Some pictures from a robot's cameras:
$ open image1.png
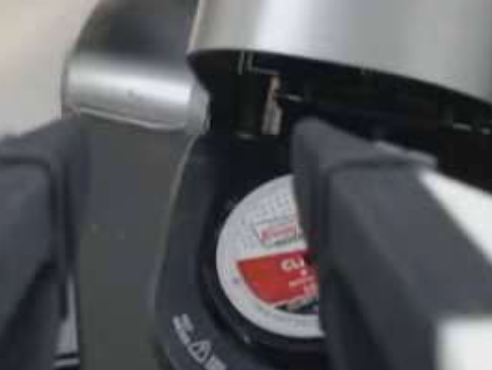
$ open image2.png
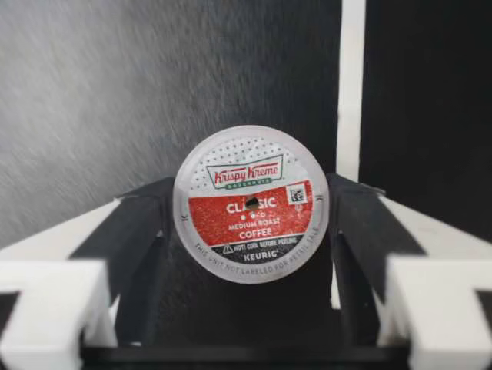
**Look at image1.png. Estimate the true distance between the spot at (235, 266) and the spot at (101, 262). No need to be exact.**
~12 centimetres

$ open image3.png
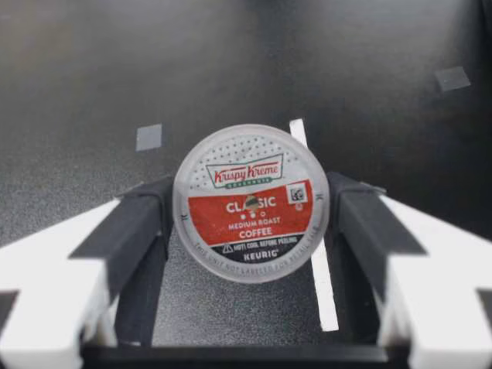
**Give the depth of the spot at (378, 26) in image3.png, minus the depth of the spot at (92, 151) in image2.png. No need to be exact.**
17 centimetres

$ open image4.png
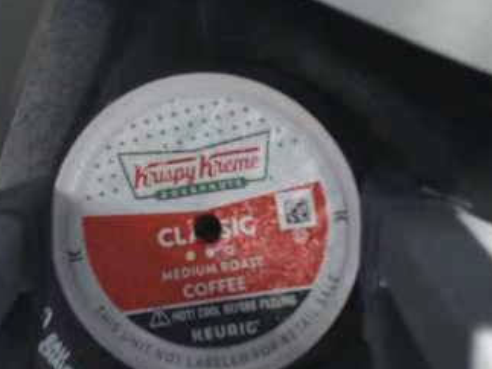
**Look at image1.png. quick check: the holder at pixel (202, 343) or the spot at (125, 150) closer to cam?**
the holder at pixel (202, 343)

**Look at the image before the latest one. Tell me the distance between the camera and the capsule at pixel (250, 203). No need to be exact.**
~12 centimetres

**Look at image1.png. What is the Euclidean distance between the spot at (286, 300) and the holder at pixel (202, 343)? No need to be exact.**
~3 centimetres

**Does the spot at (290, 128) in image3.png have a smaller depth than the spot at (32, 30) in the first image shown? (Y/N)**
Y

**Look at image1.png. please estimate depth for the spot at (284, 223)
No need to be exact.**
~34 centimetres

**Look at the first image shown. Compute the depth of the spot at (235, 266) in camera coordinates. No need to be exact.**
~34 centimetres

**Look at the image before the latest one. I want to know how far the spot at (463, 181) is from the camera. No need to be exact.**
~29 centimetres

